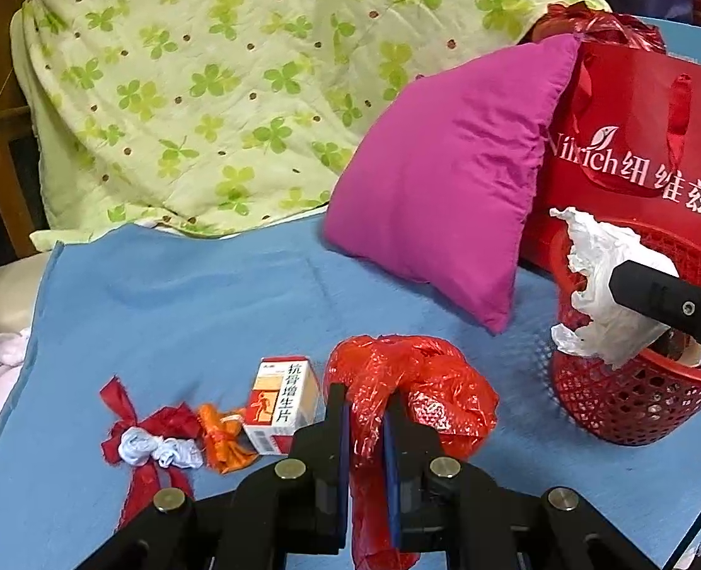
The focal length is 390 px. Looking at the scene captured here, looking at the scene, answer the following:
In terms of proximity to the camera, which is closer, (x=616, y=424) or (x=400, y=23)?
(x=616, y=424)

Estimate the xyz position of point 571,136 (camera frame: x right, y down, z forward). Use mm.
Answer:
(283, -193, 414)

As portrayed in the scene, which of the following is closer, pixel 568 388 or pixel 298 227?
pixel 568 388

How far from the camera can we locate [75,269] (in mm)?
585

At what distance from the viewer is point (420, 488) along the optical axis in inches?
2.82

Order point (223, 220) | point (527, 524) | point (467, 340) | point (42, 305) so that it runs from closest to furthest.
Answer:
point (527, 524) → point (467, 340) → point (42, 305) → point (223, 220)

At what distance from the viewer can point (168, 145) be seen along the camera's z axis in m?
0.830

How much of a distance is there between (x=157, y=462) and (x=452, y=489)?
1.128 feet

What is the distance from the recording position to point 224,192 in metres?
0.852

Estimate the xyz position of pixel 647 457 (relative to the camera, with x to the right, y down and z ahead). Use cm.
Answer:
(27.7, 15.9, 25.5)

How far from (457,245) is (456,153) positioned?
11.0 centimetres

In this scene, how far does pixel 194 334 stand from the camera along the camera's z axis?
490 mm

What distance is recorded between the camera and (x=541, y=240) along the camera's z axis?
48.9cm

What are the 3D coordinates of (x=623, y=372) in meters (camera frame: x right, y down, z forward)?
(0.200, 0.063, 0.226)

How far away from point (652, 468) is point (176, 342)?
570 mm

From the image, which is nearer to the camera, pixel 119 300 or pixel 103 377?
pixel 103 377

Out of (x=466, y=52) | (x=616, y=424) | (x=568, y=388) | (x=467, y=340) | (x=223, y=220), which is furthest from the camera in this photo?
(x=223, y=220)

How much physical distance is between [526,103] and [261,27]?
786 millimetres

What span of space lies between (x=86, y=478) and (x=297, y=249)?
18.89 inches

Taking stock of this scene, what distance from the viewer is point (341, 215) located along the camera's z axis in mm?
595

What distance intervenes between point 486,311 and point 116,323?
0.540 metres

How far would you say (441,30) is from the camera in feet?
2.056

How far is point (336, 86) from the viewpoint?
2.894 feet
